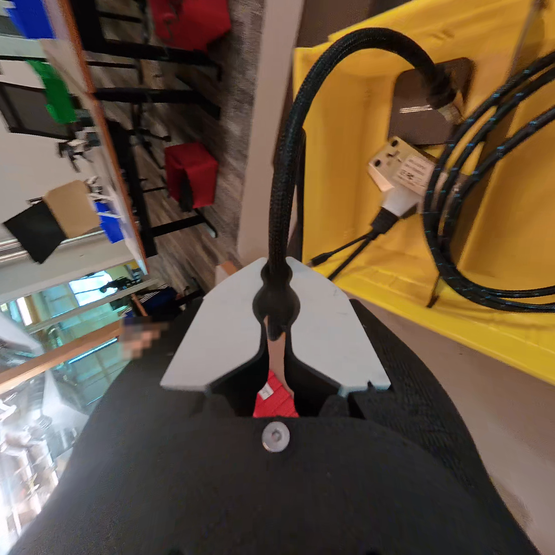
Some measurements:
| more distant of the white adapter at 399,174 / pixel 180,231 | pixel 180,231 |
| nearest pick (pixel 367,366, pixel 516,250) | pixel 367,366 |
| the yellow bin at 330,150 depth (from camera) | 25 centimeters |
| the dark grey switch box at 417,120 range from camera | 22 centimeters |
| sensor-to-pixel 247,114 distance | 136 centimeters |
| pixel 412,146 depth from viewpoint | 22 centimeters |
